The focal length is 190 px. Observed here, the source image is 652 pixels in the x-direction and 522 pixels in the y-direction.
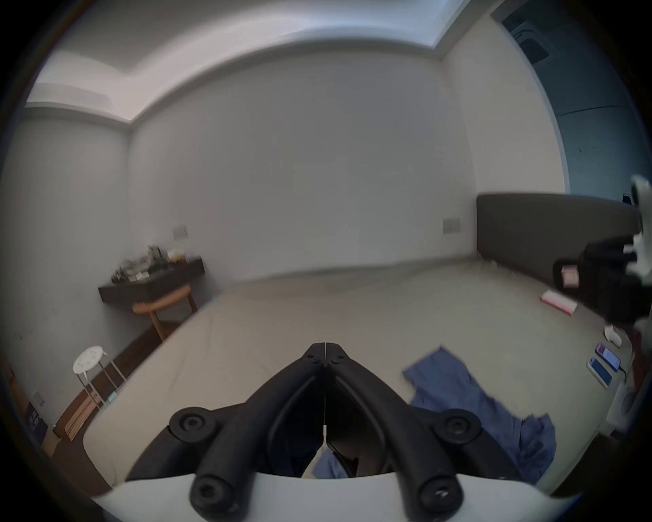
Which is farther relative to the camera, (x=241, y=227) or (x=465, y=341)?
(x=241, y=227)

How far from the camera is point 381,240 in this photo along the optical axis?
4.381 feet

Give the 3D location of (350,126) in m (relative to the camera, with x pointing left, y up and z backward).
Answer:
(-0.166, 0.948, -1.132)

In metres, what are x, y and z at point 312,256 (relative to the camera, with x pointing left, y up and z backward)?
(0.102, 0.037, -1.370)

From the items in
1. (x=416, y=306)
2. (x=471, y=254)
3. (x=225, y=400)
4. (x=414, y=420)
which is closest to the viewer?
(x=414, y=420)

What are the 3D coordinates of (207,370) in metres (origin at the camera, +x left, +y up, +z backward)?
(0.397, -0.365, -0.500)

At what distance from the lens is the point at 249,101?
1068mm

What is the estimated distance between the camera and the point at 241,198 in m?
1.265

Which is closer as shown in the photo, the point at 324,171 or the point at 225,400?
the point at 225,400

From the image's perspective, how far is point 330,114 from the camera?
43.64 inches

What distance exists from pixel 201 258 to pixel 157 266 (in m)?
0.404

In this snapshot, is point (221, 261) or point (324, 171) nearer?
point (324, 171)

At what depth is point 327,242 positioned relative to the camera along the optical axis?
1.341 m

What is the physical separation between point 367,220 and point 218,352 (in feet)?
3.815

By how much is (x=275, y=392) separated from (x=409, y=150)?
1.527 metres

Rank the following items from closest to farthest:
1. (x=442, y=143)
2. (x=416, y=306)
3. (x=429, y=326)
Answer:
(x=429, y=326) → (x=416, y=306) → (x=442, y=143)

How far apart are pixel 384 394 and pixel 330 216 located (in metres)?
1.285

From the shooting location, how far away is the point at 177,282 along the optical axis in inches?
42.28

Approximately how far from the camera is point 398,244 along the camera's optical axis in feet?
4.402

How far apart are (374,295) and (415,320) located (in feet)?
0.934

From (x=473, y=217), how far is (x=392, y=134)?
93.3cm

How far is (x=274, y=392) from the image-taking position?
0.209ft

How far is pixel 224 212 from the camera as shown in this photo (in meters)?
1.291
